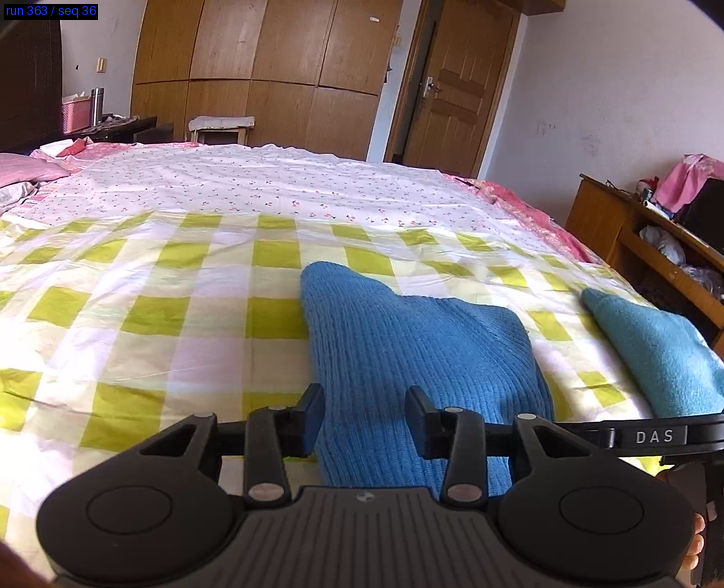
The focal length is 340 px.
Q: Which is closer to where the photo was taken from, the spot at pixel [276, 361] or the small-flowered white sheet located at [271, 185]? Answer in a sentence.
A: Weighing the spot at pixel [276, 361] against the small-flowered white sheet located at [271, 185] for camera distance, the nearer is the spot at pixel [276, 361].
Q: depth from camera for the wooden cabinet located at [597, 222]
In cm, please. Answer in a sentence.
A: The image puts the wooden cabinet located at [597, 222] at a depth of 122.4cm.
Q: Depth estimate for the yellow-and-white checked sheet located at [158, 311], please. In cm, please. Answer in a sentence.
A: Looking through the camera, the yellow-and-white checked sheet located at [158, 311] is about 25.8cm away.
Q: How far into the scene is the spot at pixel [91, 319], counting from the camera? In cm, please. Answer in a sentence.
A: The camera is separated from the spot at pixel [91, 319] by 22.5cm.
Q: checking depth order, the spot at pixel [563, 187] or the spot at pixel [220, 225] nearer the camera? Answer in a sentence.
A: In the comparison between the spot at pixel [563, 187] and the spot at pixel [220, 225], the closer to the camera is the spot at pixel [220, 225].
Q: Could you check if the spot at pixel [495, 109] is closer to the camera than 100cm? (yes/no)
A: No.
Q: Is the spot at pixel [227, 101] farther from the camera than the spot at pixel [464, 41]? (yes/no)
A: No.
